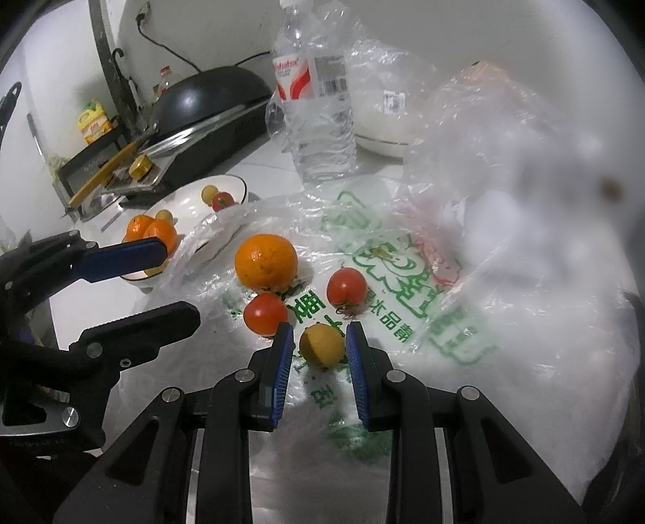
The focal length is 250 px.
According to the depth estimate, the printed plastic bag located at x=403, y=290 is 16.6 cm from the camera.
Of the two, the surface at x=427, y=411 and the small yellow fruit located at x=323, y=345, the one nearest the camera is the surface at x=427, y=411.
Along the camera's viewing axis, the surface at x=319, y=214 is 20.0 cm out.
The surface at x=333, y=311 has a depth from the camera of 16.6 cm.
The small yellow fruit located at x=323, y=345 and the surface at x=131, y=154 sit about 51.3 cm from each other.
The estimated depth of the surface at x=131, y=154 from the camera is 35.6 cm.
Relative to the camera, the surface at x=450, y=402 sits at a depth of 6.6 cm.
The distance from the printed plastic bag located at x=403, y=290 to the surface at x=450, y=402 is 10.5 cm.
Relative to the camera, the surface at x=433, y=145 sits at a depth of 15.6 cm.
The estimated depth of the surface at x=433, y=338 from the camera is 13.7 cm.
